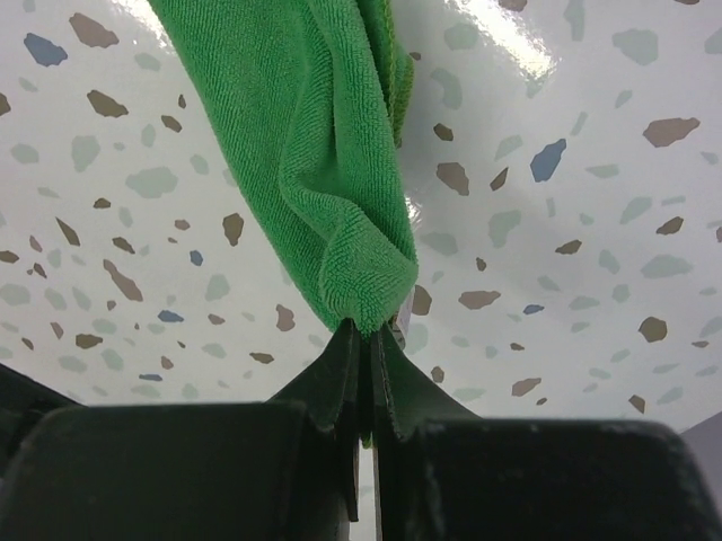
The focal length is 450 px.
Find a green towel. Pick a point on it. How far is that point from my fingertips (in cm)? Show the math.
Where the fingertips would meet: pixel (365, 330), depth ~ 14.9 cm
Green towel: pixel (301, 81), depth ~ 18.2 cm
Forward = object depth - fingertip depth = 18.2 - 14.9 = 3.3 cm
Right of the fingertips ~ -2.7 cm
Down from the fingertips ~ -9.8 cm
Distance = sqrt(forward**2 + right**2 + down**2) = sqrt(3.3**2 + (-2.7)**2 + (-9.8)**2) = 10.7 cm
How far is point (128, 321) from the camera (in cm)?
27.8
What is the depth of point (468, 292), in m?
0.249
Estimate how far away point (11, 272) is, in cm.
26.5
